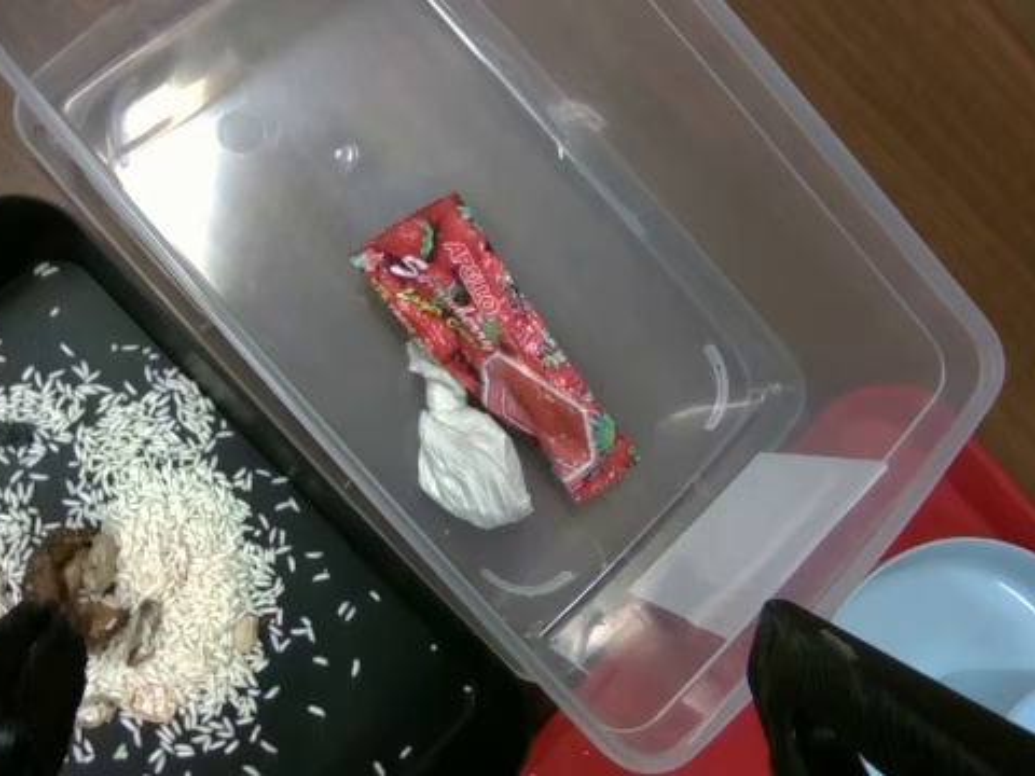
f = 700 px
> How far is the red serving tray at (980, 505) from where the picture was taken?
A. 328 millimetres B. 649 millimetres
A
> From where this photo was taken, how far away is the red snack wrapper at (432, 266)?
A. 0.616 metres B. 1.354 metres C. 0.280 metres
C
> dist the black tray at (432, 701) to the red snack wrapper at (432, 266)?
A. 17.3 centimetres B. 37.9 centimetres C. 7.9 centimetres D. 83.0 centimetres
A
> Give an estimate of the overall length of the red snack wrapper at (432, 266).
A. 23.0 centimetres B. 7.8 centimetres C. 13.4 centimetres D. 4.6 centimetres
C
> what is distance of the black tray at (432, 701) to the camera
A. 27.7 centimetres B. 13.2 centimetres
A
